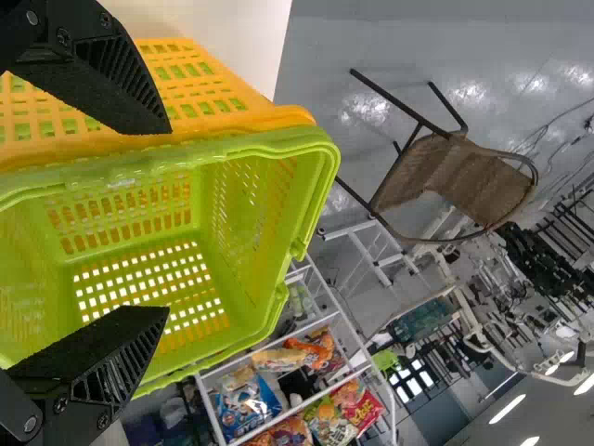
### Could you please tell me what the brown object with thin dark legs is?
A chair.

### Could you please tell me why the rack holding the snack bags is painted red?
It isn't red; the rack is white.

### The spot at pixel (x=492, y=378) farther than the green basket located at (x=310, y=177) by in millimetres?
8967mm

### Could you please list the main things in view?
There are plastic baskets, a chair, a white rack of snack bags, and black gripper fingers.

